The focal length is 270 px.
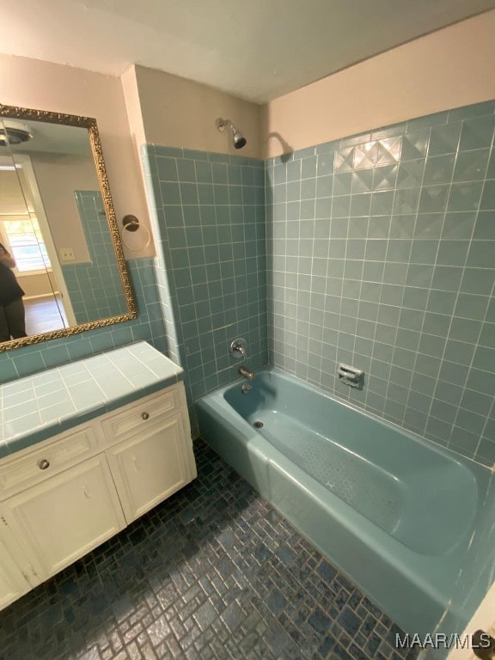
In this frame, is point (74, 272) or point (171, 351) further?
point (171, 351)

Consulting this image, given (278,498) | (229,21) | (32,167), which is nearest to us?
(229,21)

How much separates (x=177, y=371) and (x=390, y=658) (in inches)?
52.4

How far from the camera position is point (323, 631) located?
1.02 meters

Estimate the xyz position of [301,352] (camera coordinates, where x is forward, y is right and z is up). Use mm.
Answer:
(1984, 401, -170)

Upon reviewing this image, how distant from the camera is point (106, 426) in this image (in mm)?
1133

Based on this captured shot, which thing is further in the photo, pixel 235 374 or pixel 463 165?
pixel 235 374

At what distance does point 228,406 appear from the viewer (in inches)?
68.8

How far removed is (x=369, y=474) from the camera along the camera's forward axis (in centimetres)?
163

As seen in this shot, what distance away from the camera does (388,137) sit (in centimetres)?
122

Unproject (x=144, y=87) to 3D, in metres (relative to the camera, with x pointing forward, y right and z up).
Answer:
(1.23, -0.47, 1.12)

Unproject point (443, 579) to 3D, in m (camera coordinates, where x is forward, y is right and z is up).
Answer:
(0.89, 0.65, -0.83)

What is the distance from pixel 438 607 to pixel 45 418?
1.48 meters

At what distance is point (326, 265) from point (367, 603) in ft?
5.29

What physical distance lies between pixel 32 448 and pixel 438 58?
215 cm

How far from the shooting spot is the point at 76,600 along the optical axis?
1135 mm

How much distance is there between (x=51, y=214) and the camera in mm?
1210

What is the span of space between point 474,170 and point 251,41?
40.4 inches

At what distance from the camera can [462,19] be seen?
3.19ft

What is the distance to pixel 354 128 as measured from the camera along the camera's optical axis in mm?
1320

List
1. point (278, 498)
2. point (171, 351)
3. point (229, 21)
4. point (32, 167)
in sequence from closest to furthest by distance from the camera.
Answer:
point (229, 21), point (32, 167), point (278, 498), point (171, 351)

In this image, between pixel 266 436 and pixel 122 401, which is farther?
pixel 266 436

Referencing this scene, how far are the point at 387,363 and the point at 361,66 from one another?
146 centimetres
